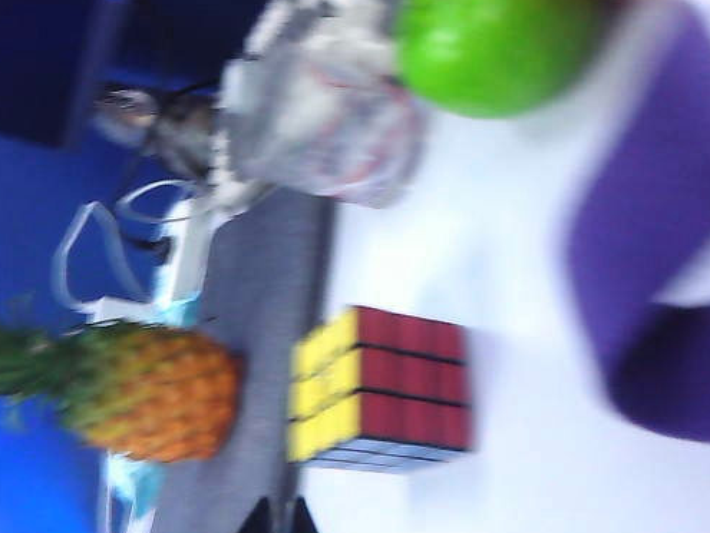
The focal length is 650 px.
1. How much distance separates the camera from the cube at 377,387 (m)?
0.270 m
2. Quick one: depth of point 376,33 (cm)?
38.1 cm
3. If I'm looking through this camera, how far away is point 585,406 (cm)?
23.5 cm
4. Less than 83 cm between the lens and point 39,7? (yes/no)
Yes
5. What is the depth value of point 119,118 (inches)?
27.5 in
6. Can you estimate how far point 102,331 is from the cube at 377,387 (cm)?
28.3 cm
